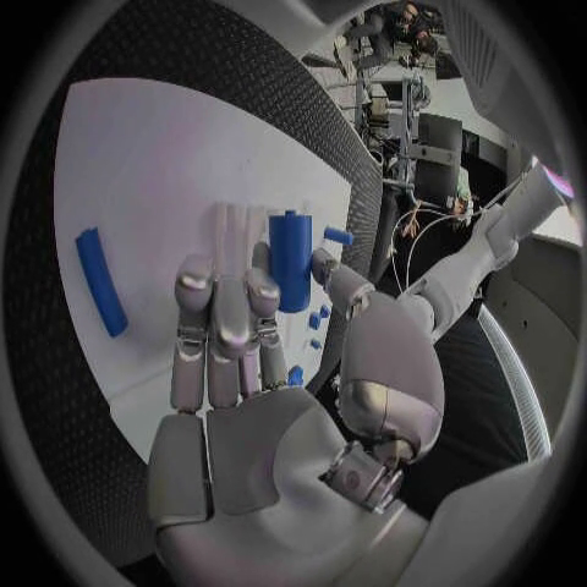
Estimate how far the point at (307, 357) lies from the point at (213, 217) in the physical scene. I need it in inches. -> 11.4 in or so.
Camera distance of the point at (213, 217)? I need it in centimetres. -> 11.5 cm, roughly.
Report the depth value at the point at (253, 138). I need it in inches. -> About 4.7 in from the camera.
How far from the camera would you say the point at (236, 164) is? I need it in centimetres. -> About 11.6 cm.
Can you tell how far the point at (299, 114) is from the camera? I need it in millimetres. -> That's 148 mm.
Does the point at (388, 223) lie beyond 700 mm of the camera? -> yes
